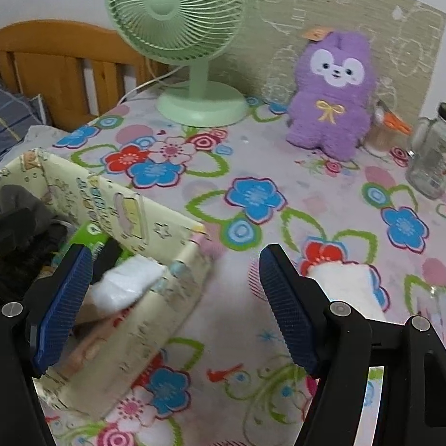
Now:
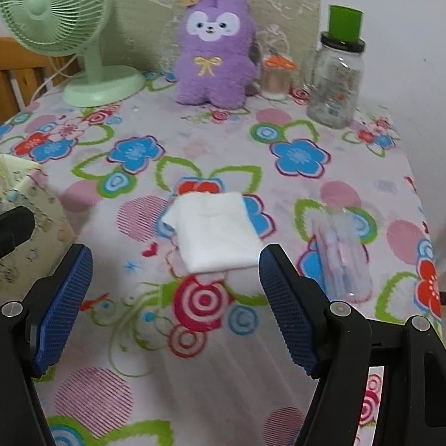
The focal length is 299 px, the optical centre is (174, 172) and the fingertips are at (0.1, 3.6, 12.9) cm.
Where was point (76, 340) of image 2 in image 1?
[206, 414]
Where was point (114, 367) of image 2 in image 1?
[247, 440]
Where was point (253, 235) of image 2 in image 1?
[380, 312]
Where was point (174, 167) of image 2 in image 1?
[299, 223]
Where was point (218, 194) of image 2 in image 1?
[351, 266]
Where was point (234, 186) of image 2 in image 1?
[355, 254]
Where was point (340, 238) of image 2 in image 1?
[442, 320]
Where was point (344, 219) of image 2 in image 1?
[445, 302]
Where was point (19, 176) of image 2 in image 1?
[164, 230]
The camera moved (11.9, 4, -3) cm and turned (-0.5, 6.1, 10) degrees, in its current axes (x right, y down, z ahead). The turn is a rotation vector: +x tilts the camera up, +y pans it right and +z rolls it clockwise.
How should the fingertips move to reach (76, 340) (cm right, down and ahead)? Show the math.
Match in image 1: (206, 414)
Lens distortion: too large to triangulate
Depth by eye ≈ 20.7 cm
Right of the camera ≈ -8.1 cm
Down from the camera ≈ 13.8 cm
Offset = (right, down, depth) - fingertips = (-8.1, 13.8, 20.7) - (0.1, 3.6, 12.9) = (-8.2, 10.2, 7.8) cm
Between the fingers? no
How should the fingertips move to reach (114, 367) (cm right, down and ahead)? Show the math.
Match in image 1: (247, 440)
Lens distortion: too large to triangulate
Depth by eye ≈ 18.9 cm
Right of the camera ≈ -4.6 cm
Down from the camera ≈ 14.9 cm
Offset = (right, down, depth) - fingertips = (-4.6, 14.9, 18.9) - (0.1, 3.6, 12.9) = (-4.7, 11.3, 6.0) cm
Between the fingers? no
